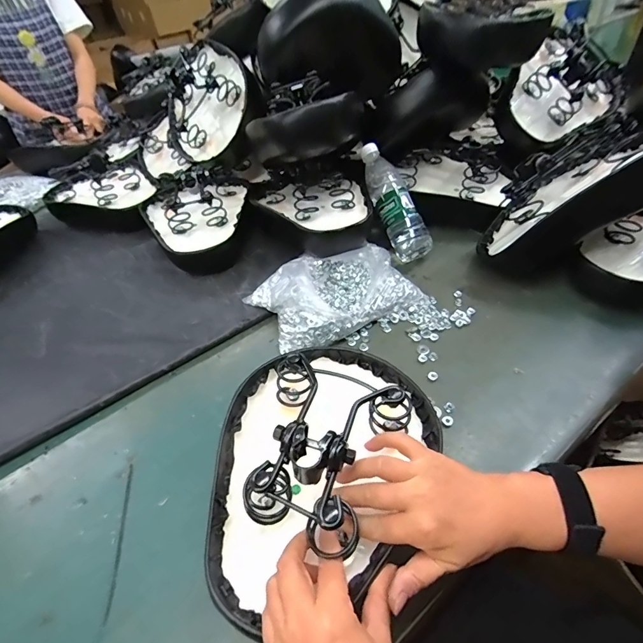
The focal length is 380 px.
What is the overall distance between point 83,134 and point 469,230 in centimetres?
117.4

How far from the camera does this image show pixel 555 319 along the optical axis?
0.563 meters

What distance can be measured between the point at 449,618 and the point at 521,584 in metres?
0.093

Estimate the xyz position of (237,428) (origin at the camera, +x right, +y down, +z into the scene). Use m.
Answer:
(-0.088, 0.112, 0.402)

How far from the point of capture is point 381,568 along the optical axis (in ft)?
1.063

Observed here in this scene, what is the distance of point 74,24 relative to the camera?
1.211m

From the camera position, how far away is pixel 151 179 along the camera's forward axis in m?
0.881

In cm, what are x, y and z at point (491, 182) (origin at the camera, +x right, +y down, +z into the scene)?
(33.3, -27.3, 75.3)

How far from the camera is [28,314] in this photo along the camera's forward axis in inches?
25.29

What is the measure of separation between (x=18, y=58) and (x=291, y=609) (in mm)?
1580

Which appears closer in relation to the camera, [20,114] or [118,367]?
[118,367]

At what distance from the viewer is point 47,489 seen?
0.458m

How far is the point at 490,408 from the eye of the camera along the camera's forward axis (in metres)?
0.481

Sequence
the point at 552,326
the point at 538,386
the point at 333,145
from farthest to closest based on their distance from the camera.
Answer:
the point at 333,145 → the point at 552,326 → the point at 538,386

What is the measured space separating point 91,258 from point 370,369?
62.2cm

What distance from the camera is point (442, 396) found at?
0.497m

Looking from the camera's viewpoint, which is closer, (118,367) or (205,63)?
(118,367)

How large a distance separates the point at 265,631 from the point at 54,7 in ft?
5.451

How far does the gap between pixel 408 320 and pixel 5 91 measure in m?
1.390

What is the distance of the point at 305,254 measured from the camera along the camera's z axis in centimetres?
66.5

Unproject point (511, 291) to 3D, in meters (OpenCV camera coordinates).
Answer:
(0.300, -0.048, 0.607)

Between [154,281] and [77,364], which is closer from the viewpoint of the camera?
[77,364]

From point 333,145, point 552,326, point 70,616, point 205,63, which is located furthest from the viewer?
point 205,63
